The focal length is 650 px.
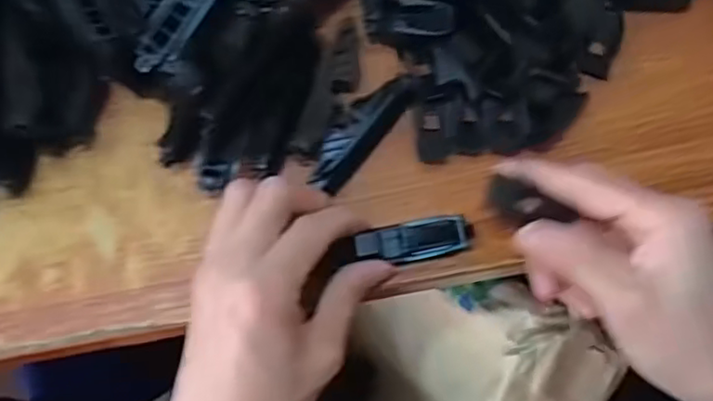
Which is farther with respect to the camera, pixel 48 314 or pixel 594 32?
pixel 594 32

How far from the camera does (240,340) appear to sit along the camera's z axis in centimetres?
25.2

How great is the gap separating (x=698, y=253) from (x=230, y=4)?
237 mm

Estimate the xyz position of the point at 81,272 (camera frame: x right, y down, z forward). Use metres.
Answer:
(-0.133, 0.035, 0.314)

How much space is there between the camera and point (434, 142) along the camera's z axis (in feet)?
1.106

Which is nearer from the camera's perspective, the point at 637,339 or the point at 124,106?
the point at 637,339

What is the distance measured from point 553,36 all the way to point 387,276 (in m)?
0.150

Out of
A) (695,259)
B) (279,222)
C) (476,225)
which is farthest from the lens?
(476,225)

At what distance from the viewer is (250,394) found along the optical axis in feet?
0.836

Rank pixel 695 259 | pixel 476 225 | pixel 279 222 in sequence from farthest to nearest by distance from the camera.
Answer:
pixel 476 225 > pixel 279 222 > pixel 695 259

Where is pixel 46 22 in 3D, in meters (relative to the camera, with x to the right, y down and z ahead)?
(-0.150, -0.086, 0.315)

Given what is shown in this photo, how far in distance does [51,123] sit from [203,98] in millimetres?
80

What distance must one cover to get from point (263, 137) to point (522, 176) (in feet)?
0.409

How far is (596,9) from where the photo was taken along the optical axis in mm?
345

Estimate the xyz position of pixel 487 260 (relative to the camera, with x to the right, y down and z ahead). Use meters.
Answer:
(0.064, 0.029, 0.317)

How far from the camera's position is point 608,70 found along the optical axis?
351mm

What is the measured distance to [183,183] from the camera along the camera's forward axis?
329mm

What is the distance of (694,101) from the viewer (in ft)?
1.128

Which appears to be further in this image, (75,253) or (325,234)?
(75,253)

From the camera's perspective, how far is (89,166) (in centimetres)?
33.2

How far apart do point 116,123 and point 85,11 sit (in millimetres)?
60

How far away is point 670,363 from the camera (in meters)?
0.252

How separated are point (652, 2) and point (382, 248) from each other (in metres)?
0.213
